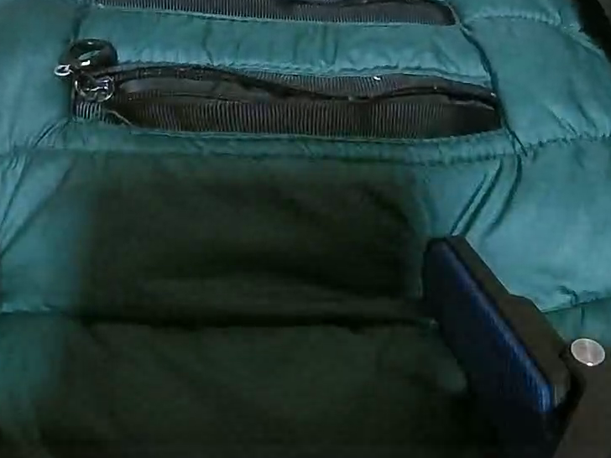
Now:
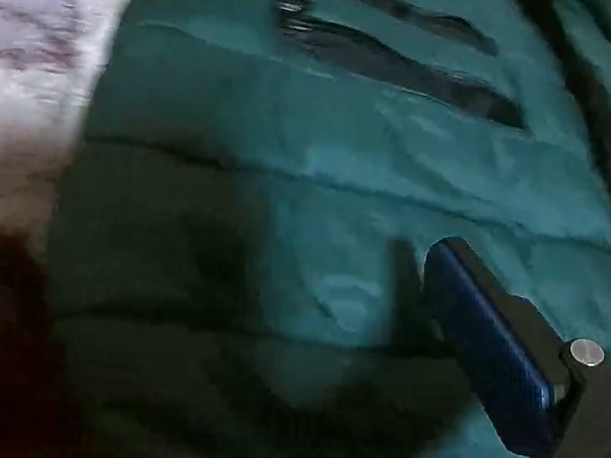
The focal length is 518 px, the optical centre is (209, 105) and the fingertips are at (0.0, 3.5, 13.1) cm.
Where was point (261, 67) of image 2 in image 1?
[31, 161]
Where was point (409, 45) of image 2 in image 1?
[291, 55]
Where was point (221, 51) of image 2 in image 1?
out of view
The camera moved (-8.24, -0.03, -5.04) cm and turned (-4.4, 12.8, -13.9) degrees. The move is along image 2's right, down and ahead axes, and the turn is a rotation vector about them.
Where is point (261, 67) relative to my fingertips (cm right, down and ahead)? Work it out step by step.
In image 1: (31, 161)
Lens distortion: small
Without the rotation = (31, 161) rotated by (4.4, -12.8, 13.9) degrees = (-115, 61)
Disparity in x = -115 - 261 = -376 px
Pixels from centre = -115 - 209 = -324 px
Depth = (focal length * move right - pixels from centre * move ahead) / disparity = (518 * (-8.24) - (-324) * (-5.04)) / (-376) = (-4268.32 - 1632.96) / (-376) = -5901.28 / (-376) = 15.7 cm
Right of the camera = (x - centre x) * depth / focal length = (261 - 209) * 15.7 / 518 = 1.6 cm
Down from the camera = (y - centre y) * depth / focal length = (67 - 105) * 15.7 / 518 = -1.2 cm
From the fingertips = (right, down, depth) - fingertips = (1.6, -1.2, 15.7) - (0.0, 3.5, 13.1) = (1.6, -4.7, 2.6) cm
Between the fingers? no
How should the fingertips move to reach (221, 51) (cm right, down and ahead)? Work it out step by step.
In image 1: out of view, so can't triangulate
Depth ≈ 14.8 cm
Right of the camera = (x - centre x) * depth / focal length = (221 - 209) * 14.8 / 518 = 0.3 cm
Down from the camera = (y - centre y) * depth / focal length = (51 - 105) * 14.8 / 518 = -1.5 cm
From the fingertips = (right, down, depth) - fingertips = (0.3, -1.5, 14.8) - (0.0, 3.5, 13.1) = (0.3, -5.0, 1.7) cm
Between the fingers? no
